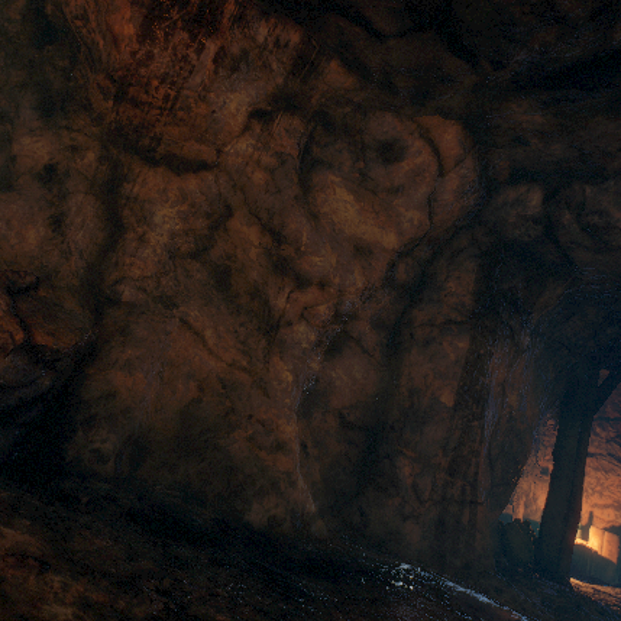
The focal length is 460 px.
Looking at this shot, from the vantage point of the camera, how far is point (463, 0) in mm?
3695

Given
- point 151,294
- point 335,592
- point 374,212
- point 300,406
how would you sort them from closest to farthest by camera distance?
point 335,592, point 151,294, point 374,212, point 300,406

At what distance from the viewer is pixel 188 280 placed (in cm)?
581

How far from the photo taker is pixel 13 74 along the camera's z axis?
204 inches

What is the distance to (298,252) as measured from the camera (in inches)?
219

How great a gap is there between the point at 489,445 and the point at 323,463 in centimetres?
302

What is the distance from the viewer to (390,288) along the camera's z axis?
707 cm

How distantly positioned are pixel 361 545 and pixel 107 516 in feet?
11.5

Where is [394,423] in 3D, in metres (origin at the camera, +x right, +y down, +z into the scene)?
(1.11, 1.48, 6.69)

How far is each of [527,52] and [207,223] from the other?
3819 mm

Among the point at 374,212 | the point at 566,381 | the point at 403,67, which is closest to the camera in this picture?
the point at 403,67

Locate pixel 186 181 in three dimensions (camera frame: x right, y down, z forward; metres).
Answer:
(-1.45, -1.50, 5.09)

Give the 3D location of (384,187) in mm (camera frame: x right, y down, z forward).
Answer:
(933, -1612, 5911)

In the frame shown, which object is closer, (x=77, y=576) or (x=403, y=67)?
(x=77, y=576)

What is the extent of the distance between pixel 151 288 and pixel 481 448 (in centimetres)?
495

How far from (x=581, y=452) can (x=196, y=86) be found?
9.62m

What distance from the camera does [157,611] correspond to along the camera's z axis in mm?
2461

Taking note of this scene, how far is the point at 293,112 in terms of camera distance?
5382 mm

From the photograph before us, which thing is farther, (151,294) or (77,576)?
(151,294)

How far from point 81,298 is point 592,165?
643cm

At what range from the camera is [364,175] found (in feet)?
19.6

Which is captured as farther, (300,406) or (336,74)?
(300,406)

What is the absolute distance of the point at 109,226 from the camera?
17.7ft
